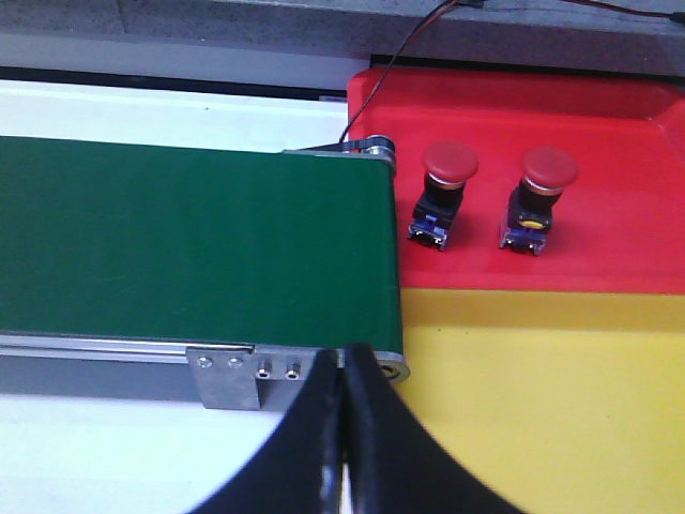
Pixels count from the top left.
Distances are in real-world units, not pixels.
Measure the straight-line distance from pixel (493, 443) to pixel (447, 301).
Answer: 89 mm
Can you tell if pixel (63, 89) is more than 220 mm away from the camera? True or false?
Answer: true
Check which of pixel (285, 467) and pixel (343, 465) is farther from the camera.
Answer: pixel (343, 465)
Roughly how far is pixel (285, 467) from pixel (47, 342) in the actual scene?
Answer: 241 mm
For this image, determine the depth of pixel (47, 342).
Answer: 267 mm
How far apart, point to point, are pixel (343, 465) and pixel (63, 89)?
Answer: 525 mm
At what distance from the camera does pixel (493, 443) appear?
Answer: 309 mm
